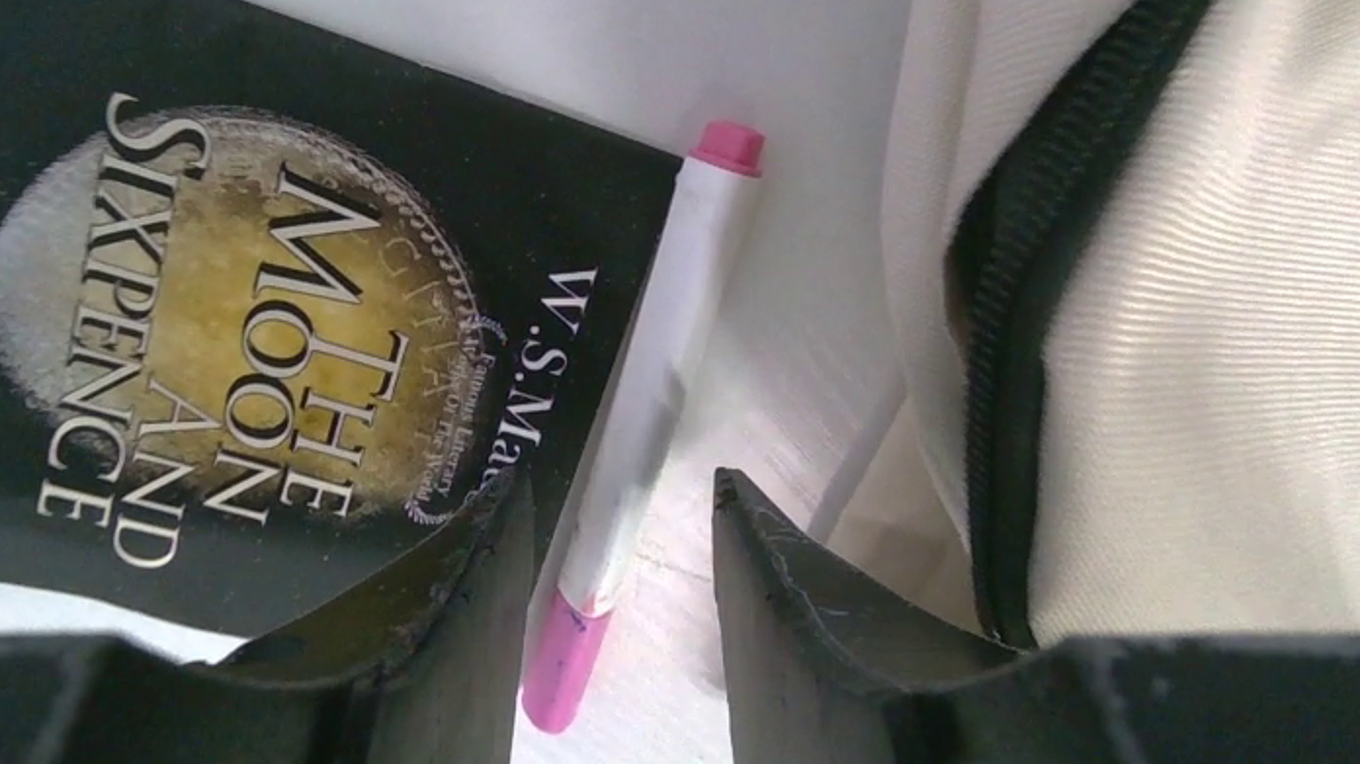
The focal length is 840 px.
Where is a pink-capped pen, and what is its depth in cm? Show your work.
Position in the image: (659, 362)
Endpoints: (604, 414), (671, 437)
Apparent size = √((671 - 604)² + (437 - 414)²) = 71 px
Real size ≈ 1.3 cm
Distance = focal length · real size / apparent size = 840 · 1.3 / 71 = 15.4 cm
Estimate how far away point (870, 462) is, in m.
0.16
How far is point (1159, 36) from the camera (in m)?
0.09
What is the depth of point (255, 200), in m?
0.13
